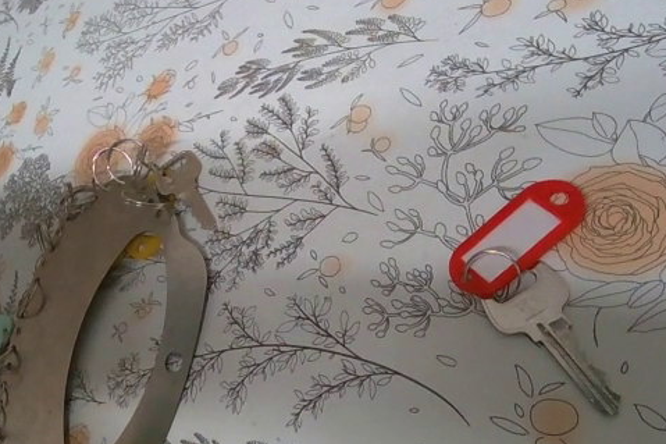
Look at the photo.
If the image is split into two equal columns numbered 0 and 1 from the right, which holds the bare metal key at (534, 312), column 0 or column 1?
column 0
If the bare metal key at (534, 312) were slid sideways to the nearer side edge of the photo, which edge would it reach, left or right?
right
